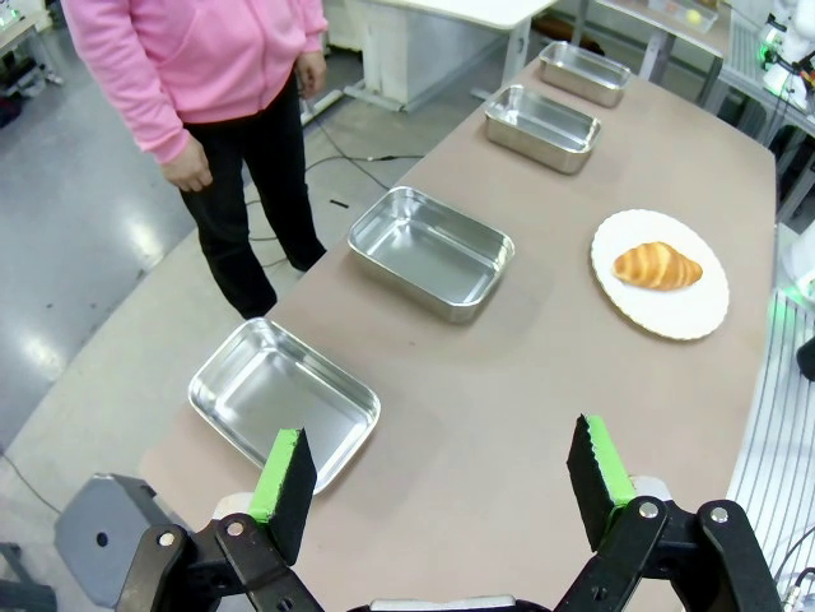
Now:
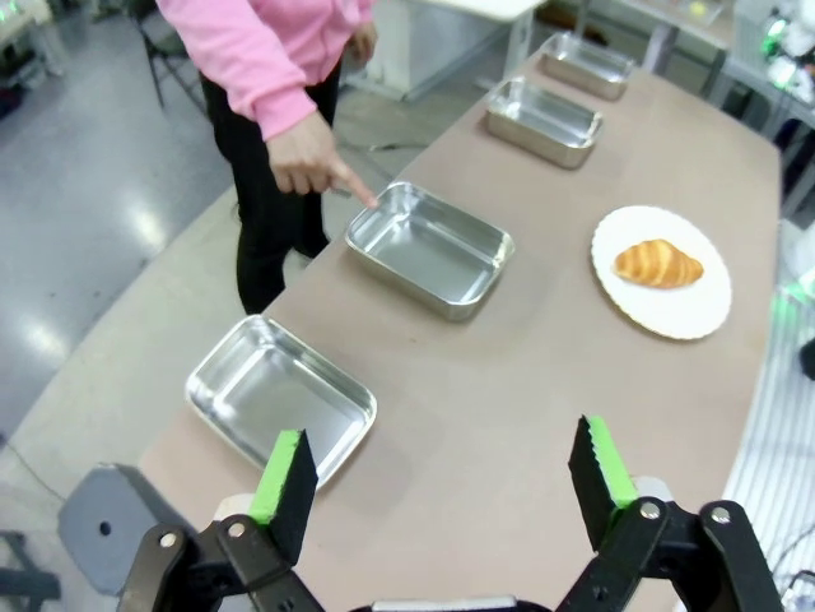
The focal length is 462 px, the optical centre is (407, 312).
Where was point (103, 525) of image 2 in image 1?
[100, 536]
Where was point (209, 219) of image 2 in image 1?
hidden
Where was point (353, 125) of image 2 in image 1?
[352, 136]
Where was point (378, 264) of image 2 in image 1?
[381, 267]
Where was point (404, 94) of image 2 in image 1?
[402, 105]
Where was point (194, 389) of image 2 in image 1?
[195, 391]
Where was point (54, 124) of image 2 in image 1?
[52, 134]
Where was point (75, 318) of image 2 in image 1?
[72, 329]
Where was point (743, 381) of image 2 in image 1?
[743, 381]
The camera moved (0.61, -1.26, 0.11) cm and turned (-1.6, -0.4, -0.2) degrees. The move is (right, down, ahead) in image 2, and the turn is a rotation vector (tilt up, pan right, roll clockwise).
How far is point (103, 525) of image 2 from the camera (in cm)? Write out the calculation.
In image 1: (100, 536)
Lens distortion: too large to triangulate
Depth ≈ 79.8 cm
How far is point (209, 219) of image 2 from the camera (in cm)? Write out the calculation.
In image 1: hidden, so can't triangulate
Depth ≈ 185.1 cm
